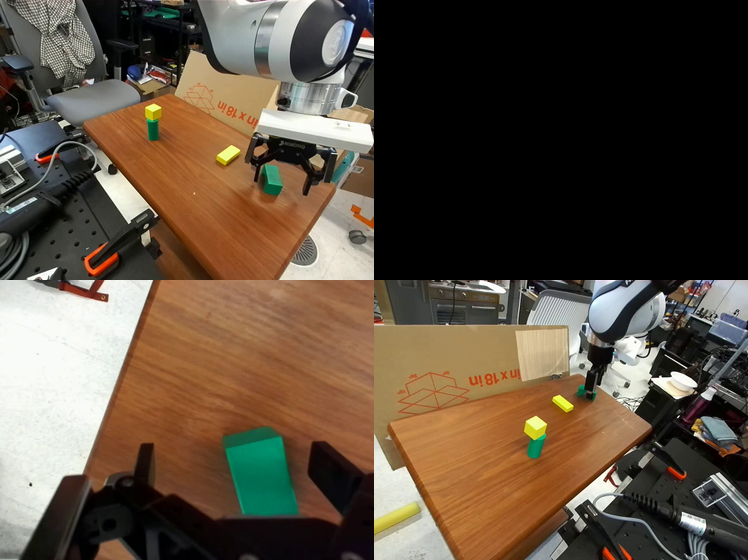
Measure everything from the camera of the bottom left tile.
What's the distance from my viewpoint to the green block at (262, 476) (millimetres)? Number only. 153
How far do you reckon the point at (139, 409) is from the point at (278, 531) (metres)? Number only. 0.114
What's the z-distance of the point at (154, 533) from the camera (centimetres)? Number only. 9.4
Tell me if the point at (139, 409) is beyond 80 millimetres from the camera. Yes
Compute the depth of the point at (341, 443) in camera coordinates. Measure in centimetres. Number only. 17.0
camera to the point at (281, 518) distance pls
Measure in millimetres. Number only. 97
